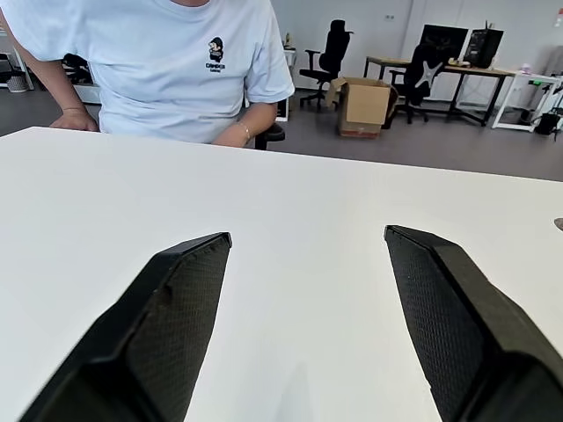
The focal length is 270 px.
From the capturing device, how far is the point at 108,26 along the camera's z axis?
60.2cm

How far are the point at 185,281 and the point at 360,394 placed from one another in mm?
132

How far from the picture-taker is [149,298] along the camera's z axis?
57mm

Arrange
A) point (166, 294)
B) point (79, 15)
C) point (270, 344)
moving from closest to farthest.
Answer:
point (166, 294), point (270, 344), point (79, 15)

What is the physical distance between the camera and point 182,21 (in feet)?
2.013

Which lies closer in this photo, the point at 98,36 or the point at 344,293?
the point at 344,293

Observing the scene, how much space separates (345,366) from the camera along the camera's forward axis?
0.163 metres

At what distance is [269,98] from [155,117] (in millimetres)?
319

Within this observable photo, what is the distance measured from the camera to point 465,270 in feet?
0.204

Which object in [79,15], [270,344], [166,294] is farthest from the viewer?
[79,15]

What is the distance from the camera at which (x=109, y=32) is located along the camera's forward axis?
608 millimetres

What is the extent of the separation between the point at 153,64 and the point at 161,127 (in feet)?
0.475

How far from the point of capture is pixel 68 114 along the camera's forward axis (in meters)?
0.794

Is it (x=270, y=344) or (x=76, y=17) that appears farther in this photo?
(x=76, y=17)

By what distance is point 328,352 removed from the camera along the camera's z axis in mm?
170

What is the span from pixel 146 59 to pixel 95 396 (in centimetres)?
79.6

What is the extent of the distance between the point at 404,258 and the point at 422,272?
0.041 ft

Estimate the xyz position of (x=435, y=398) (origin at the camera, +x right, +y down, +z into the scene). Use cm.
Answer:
(3.5, 4.3, 6.5)

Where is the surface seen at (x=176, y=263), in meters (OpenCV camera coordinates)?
(-0.030, 0.010, 0.067)

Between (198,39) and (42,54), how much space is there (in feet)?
1.343

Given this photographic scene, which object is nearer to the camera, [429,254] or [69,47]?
[429,254]

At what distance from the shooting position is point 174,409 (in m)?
0.062

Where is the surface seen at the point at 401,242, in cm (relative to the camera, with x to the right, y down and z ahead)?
(3.5, 0.5, 8.5)
